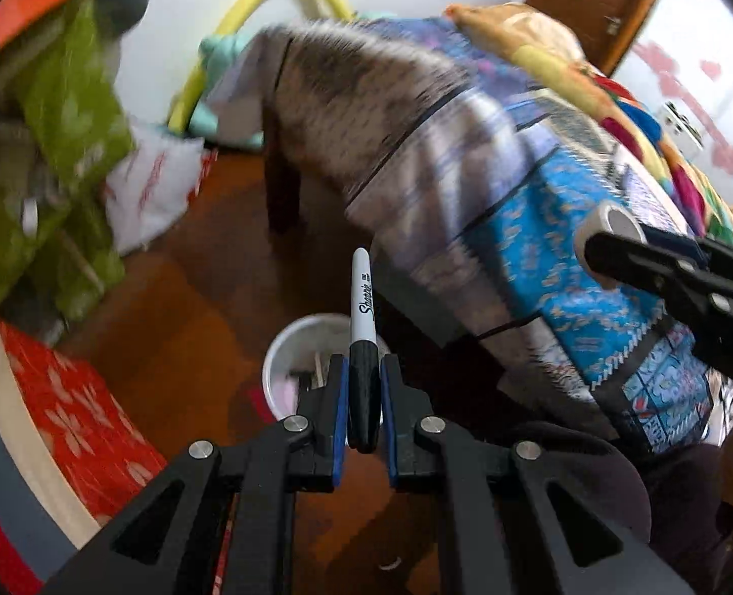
What's the camera depth reading for the spot at pixel (140, 98)? Give it in millimeters. 554 millimeters.
Work out how far the spot at pixel (319, 123) is from the camera's viewpoint. Give it in millimeters. 330 millimeters.
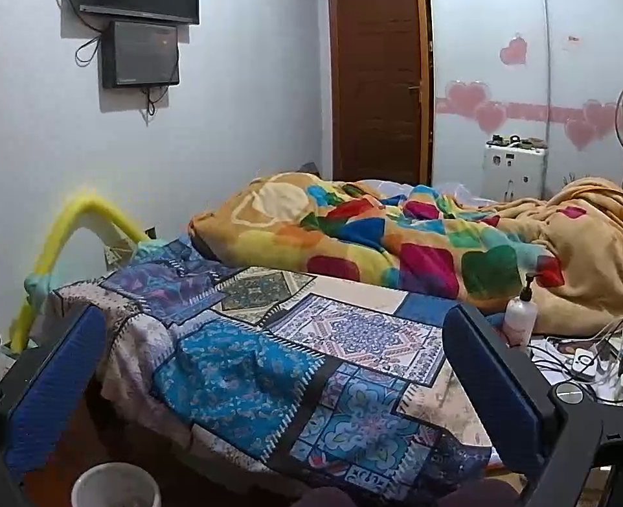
What's the camera depth reading for the spot at pixel (546, 254)? Give it in millimeters. 869 millimeters.
Work out how far the spot at pixel (173, 108) is from the camera's viewpoint. Give it in millimeters. 1763 millimeters.
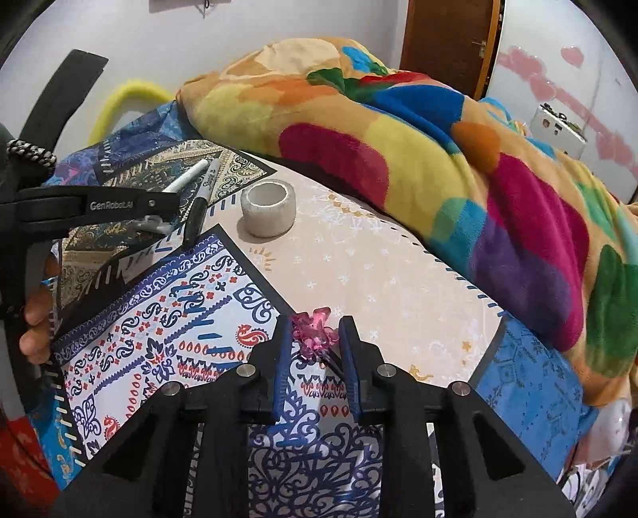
What's the camera depth reading for the spot at pixel (170, 135)? Give it in millimeters. 406 millimeters.
Work out how far the spot at pixel (420, 147) is from the camera's viewpoint. Give it in millimeters. 209 millimeters.
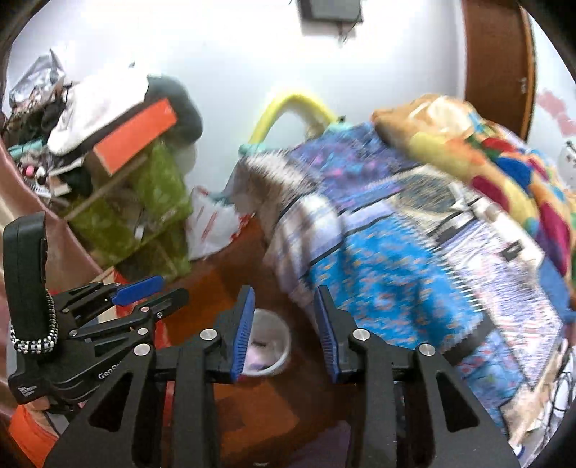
What's the camera depth reading for the spot at pixel (243, 202)? Give it in millimeters. 687 millimeters.
Work out how far the spot at pixel (430, 326) is from the camera's viewpoint. Give it in millimeters. 248 millimeters.
